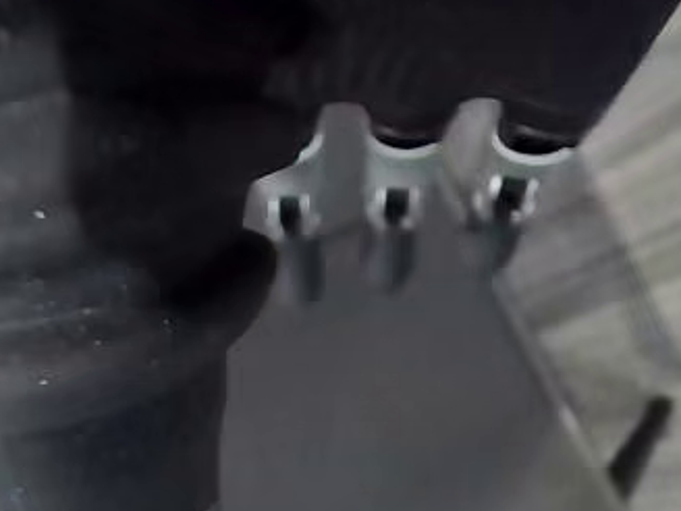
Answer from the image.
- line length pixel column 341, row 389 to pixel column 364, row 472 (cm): 5.0
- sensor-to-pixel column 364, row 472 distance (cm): 35.2
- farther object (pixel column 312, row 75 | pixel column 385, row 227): pixel column 385, row 227
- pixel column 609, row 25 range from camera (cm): 7.4
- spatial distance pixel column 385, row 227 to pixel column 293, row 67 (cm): 10.6
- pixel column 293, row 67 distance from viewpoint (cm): 6.2
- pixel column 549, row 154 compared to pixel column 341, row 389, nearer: pixel column 549, row 154
